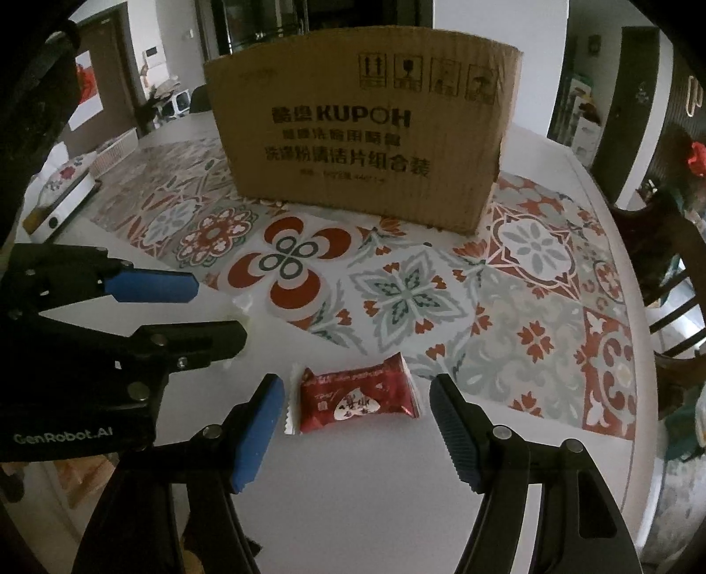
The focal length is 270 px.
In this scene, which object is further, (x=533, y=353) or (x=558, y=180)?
(x=558, y=180)

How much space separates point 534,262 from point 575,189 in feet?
0.713

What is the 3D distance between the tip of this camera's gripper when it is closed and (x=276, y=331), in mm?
60

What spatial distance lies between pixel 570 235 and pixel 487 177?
139 millimetres

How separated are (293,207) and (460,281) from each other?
157 mm

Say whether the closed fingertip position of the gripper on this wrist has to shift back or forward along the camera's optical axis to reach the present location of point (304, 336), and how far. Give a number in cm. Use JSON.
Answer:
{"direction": "forward", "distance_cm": 2.5}

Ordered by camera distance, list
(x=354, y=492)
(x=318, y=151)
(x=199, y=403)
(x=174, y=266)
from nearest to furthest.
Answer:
(x=354, y=492) < (x=199, y=403) < (x=318, y=151) < (x=174, y=266)

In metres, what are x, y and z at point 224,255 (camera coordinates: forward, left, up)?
(0.199, 0.107, 0.039)

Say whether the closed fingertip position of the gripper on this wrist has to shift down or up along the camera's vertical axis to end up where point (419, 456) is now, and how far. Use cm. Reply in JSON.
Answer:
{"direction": "down", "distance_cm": 3.6}

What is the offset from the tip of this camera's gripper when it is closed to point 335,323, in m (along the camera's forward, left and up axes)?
(0.029, 0.014, 0.025)

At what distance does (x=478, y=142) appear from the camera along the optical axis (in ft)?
0.431

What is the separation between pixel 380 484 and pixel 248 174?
10.03 inches

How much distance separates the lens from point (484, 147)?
0.132m

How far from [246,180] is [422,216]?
0.163 m

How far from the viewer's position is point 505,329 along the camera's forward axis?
0.492 feet

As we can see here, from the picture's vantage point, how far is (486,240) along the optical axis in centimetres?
19.5

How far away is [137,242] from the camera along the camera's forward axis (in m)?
0.228

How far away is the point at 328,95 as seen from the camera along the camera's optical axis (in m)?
0.136

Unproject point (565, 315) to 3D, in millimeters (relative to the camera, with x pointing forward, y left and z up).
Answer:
(153, -149, -8)

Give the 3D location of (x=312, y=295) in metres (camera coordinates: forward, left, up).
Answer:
(0.171, 0.028, 0.006)

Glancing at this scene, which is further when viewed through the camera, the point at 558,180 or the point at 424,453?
the point at 558,180

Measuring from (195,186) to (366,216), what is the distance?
0.790ft

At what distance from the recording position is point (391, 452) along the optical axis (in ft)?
0.379

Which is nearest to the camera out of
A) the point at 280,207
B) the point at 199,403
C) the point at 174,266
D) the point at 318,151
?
the point at 199,403

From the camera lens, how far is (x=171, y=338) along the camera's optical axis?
8.1cm

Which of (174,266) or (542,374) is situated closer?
(542,374)

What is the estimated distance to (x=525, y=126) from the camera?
0.879 m
